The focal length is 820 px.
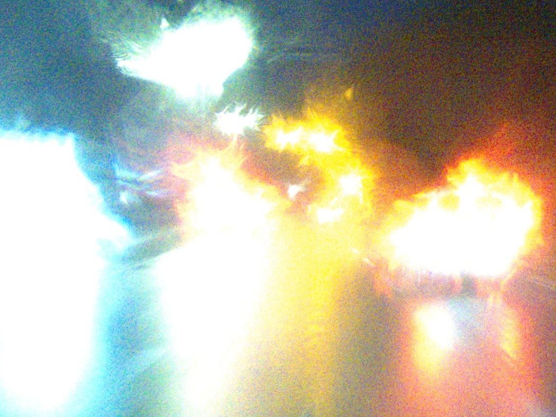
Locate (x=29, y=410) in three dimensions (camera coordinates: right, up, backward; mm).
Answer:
(-1869, -1453, -6373)

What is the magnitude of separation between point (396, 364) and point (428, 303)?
620 cm

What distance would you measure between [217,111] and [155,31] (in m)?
32.7

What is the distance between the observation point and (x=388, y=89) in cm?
6215

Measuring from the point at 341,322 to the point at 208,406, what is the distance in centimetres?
449

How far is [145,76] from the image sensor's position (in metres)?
21.8

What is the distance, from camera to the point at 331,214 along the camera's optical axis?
4969 centimetres

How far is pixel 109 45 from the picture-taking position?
2172 cm

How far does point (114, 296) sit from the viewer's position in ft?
72.0

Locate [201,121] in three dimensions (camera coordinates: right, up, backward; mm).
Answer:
(-4983, 5423, -54384)

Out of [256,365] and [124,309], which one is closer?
[256,365]

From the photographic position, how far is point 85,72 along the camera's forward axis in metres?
21.8

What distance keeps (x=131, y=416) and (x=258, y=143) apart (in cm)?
4879

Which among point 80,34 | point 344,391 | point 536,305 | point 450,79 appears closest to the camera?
point 344,391

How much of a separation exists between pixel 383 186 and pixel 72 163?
34.2ft

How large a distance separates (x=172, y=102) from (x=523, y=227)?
436 inches

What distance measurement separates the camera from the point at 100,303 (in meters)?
21.9

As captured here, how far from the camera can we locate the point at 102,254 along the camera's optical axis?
2197cm

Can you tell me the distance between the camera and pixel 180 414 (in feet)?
20.7

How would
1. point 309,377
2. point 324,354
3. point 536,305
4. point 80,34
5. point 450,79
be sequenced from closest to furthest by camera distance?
1. point 309,377
2. point 324,354
3. point 536,305
4. point 80,34
5. point 450,79

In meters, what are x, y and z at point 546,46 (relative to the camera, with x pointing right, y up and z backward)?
(8.61, 4.99, -25.57)

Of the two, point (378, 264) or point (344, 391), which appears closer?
point (344, 391)
